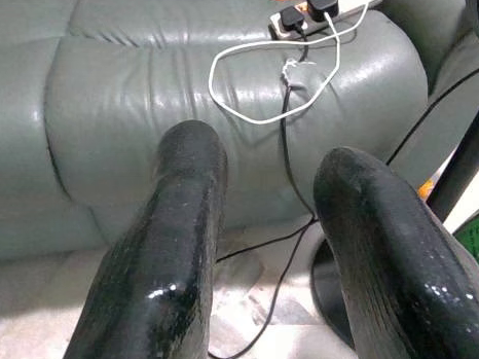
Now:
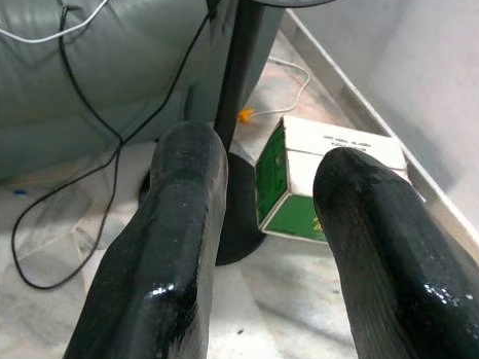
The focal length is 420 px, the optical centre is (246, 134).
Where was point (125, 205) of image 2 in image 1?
[299, 277]
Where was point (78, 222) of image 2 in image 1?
[251, 290]
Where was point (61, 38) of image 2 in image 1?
[283, 119]
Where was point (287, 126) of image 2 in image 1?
out of view
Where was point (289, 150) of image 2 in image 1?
out of view
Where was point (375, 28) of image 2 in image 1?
out of view
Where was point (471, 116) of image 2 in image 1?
out of view
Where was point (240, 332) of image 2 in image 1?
out of view
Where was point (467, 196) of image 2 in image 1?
out of view
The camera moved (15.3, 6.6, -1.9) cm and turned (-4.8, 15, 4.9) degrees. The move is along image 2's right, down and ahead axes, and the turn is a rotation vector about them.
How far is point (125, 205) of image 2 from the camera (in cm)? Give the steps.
In image 1: (299, 277)
Lens distortion: small
Corrected for the turn = (299, 277) rotated by (4.8, -15, -4.9) degrees = (199, 238)
Parallax in x = 199 - 125 = 74 px
Pixels from centre = 199 - 246 = -47 px
Depth = (focal length * move right - pixels from centre * move ahead) / parallax = (420 * 15.3 - (-47) * (-1.9)) / 74 = (6426 - 89.3) / 74 = 6336.7 / 74 = 85.6 cm
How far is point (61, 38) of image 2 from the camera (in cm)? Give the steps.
In image 1: (283, 119)
Lens distortion: small
Corrected for the turn = (283, 119) rotated by (4.8, -15, -4.9) degrees = (169, 85)
Parallax in x = 169 - 61 = 108 px
Pixels from centre = 169 - 246 = -77 px
Depth = (focal length * move right - pixels from centre * move ahead) / parallax = (420 * 15.3 - (-77) * (-1.9)) / 108 = (6426 - 146.3) / 108 = 6279.7 / 108 = 58.1 cm
